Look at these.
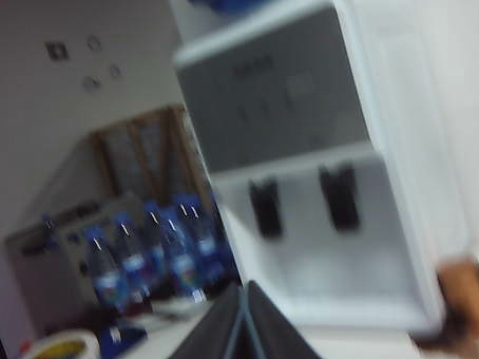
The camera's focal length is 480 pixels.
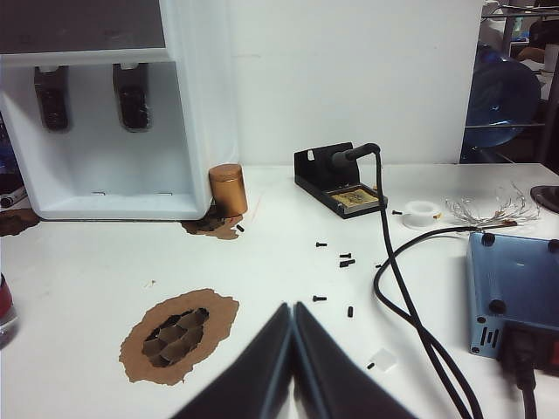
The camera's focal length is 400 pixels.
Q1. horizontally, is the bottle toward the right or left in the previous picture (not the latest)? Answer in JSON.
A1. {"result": "left"}

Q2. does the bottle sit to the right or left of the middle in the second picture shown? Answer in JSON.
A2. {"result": "left"}

